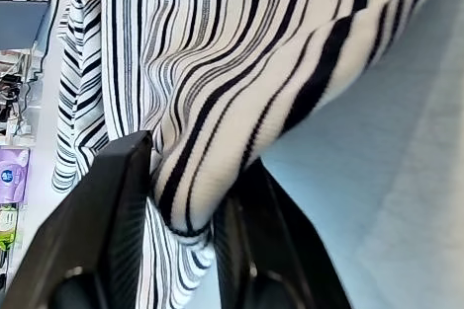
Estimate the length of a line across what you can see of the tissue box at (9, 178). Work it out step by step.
Physical size ≈ 12.3 cm
Endpoints: (6, 203), (13, 148)
Size in pixels = √((13 − 6)² + (203 − 148)²) = 55 px
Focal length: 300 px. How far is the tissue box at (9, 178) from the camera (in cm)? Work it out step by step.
Depth = focal length × physical size ÷ size in pixels = 300 × 12.3 ÷ 55 = 67.1 cm
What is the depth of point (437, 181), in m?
0.07
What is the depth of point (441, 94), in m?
0.07
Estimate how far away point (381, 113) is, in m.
0.07
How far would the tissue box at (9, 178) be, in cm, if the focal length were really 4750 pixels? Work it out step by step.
Depth = focal length × physical size ÷ size in pixels = 4750 × 12.3 ÷ 55 = 1062.3 cm
